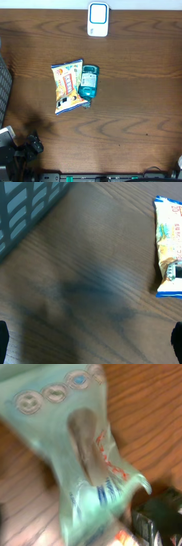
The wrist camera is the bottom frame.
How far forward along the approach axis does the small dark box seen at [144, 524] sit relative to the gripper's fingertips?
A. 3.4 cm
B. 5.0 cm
B

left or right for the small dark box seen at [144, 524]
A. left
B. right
B

